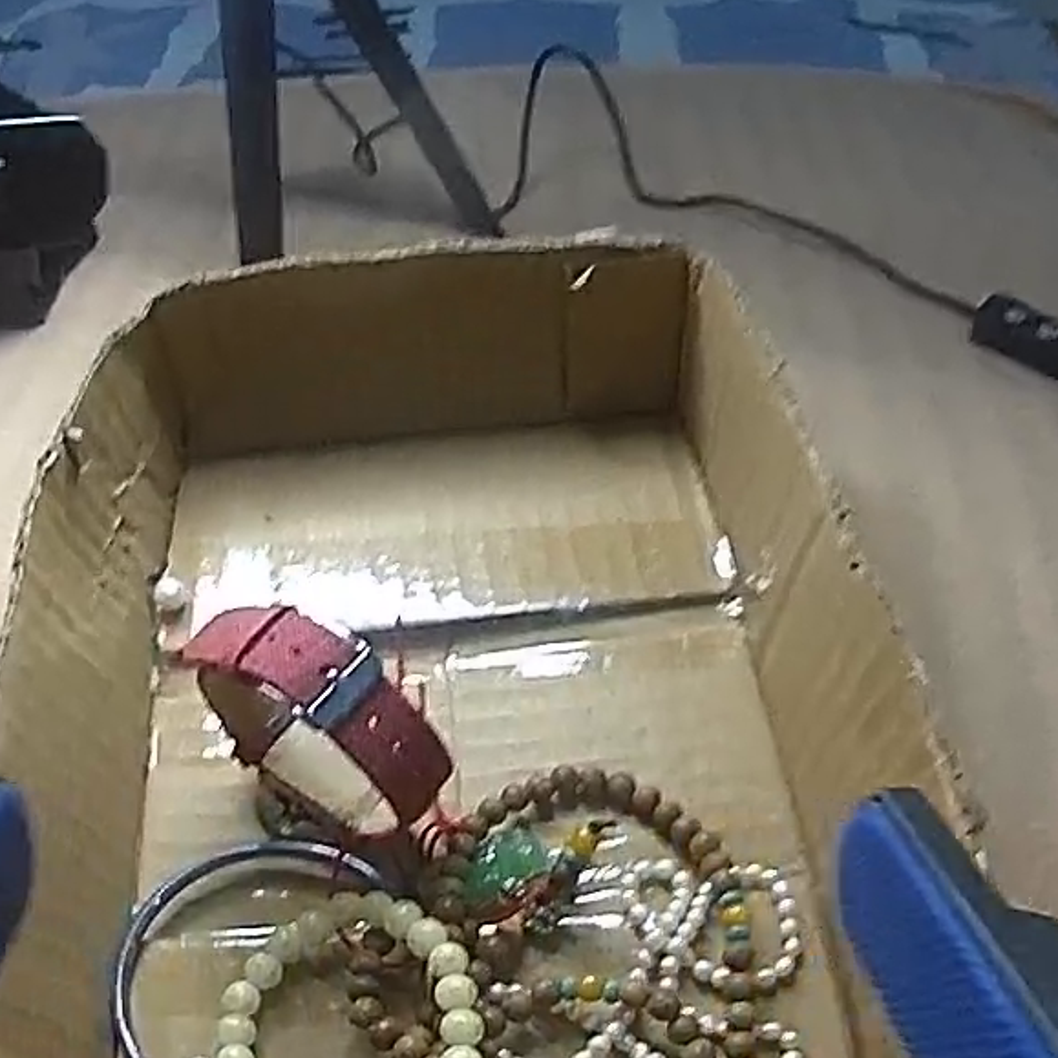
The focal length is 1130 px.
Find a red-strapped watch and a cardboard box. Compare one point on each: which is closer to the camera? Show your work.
Red-strapped watch: pixel (267, 666), depth ≈ 21.9 cm
Cardboard box: pixel (419, 443), depth ≈ 34.5 cm
Compare the depths: 21.9 < 34.5
Answer: red-strapped watch
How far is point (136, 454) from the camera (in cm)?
31.0
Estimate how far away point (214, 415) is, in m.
0.340
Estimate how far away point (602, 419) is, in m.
0.345
